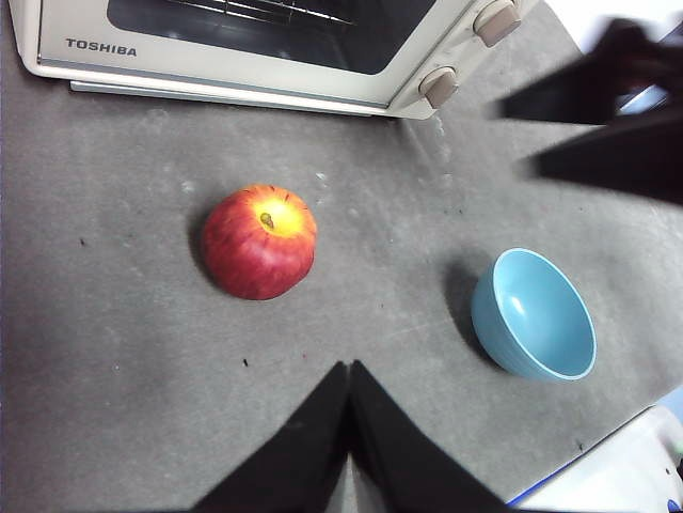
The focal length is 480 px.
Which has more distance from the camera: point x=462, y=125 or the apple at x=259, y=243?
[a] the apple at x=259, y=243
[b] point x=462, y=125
b
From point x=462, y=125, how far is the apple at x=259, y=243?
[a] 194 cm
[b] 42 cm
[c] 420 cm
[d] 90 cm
b
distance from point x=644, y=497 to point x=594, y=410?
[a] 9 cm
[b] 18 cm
a
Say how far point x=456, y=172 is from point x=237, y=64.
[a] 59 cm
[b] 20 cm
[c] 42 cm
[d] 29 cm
d
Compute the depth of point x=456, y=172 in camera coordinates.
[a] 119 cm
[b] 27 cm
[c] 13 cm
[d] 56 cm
d
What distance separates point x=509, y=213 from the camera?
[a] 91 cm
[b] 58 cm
b
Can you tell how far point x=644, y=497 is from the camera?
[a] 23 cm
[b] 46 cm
b
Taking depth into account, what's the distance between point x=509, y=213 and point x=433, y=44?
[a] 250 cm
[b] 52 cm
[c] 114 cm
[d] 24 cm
d
